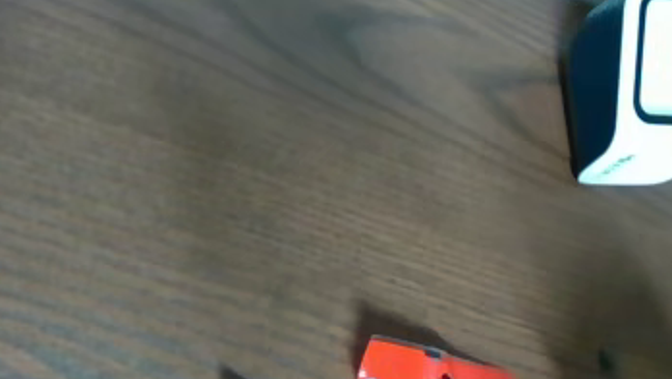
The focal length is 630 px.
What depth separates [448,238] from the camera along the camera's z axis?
0.405 meters

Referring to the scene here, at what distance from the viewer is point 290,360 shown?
35.5 centimetres

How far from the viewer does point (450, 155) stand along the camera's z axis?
1.387 feet

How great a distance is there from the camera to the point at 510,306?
40.5cm

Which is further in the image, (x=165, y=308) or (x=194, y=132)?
(x=194, y=132)

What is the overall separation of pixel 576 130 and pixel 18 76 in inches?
14.04

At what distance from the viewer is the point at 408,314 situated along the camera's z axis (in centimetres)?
38.3

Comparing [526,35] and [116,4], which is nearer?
[116,4]

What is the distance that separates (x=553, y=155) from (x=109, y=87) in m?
0.298

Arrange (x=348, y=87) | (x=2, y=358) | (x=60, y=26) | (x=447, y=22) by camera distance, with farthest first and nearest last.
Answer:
(x=447, y=22), (x=348, y=87), (x=60, y=26), (x=2, y=358)

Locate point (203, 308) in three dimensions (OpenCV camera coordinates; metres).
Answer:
(-0.073, 0.067, 0.350)

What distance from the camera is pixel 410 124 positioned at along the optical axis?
1.379ft

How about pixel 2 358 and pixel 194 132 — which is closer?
pixel 2 358

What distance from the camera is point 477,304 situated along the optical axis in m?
0.398

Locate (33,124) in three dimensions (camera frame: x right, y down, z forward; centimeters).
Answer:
(-16.4, -3.4, 35.3)

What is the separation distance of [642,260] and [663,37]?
0.514ft

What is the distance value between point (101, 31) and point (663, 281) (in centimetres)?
41.5

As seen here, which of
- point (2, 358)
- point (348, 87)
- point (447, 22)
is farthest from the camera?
point (447, 22)

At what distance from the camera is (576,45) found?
1.459 ft

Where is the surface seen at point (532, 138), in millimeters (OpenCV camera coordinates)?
(140, -36, 446)

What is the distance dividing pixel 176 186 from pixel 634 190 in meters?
0.329

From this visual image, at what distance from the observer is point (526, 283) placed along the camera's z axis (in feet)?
1.354

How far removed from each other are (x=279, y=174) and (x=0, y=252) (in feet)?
0.509
